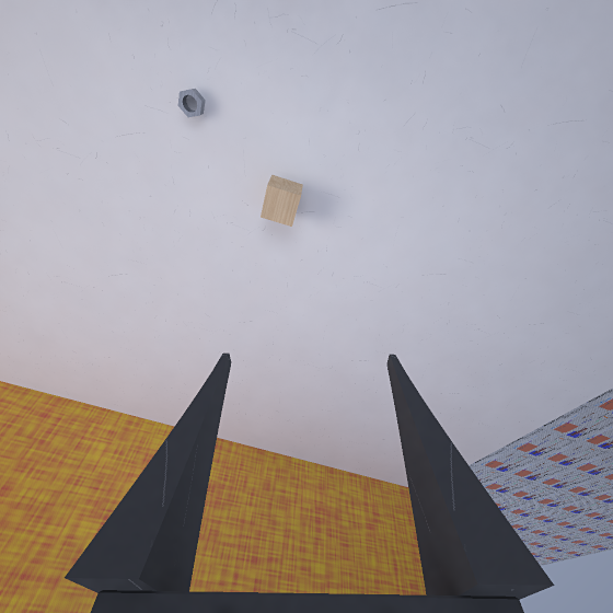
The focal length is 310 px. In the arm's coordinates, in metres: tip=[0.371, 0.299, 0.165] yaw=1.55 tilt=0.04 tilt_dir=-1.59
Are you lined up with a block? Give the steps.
Block: pixel (281, 200)
Going straight down, the gripper lands at: (318, 179)
Error right in the image ≈ -0.034 m
Error up in the image ≈ -0.010 m
Image right, in the arm's axes = (cos(yaw), sin(yaw)) = (cos(1.55), sin(1.55)) = (0.021, 1.000)
Image up, in the arm's axes = (-sin(yaw), cos(yaw)) = (-1.000, 0.021)
Move = error right × image right + error up × image up = -0.034 × (0.021, 1.000) + (-0.010) × (-1.000, 0.021) = (0.009, -0.034) m
New position = tip + move = (0.371, 0.299) + (0.009, -0.034) = (0.380, 0.265) m
Distance to move = √(0.009² + (-0.034)²) = 0.035 m
Lined up (within 0.02 m)? 0.035 ≥ 0.02, so no
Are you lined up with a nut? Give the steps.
Nut: pixel (184, 103)
Going straight down, the gripper lands at: (318, 179)
Error right in the image ≈ -0.118 m
Error up in the image ≈ 0.066 m
Image right, in the arm's axes = (cos(yaw), sin(yaw)) = (cos(1.55), sin(1.55)) = (0.021, 1.000)
Image up, in the arm's axes = (-sin(yaw), cos(yaw)) = (-1.000, 0.021)
Move = error right × image right + error up × image up = -0.118 × (0.021, 1.000) + 0.066 × (-1.000, 0.021) = (-0.068, -0.117) m
New position = tip + move = (0.371, 0.299) + (-0.068, -0.117) = (0.303, 0.182) m
Distance to move = √((-0.068)² + (-0.117)²) = 0.135 m
Lined up (within 0.02 m)? 0.135 ≥ 0.02, so no
